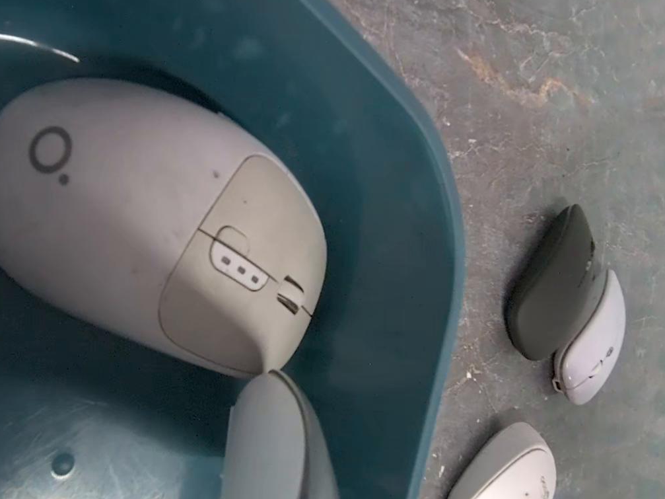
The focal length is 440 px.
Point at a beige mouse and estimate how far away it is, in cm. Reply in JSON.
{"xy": [123, 217], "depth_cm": 10.4}
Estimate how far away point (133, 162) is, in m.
0.105
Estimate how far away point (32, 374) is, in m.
0.125
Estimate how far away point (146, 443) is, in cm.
14.7
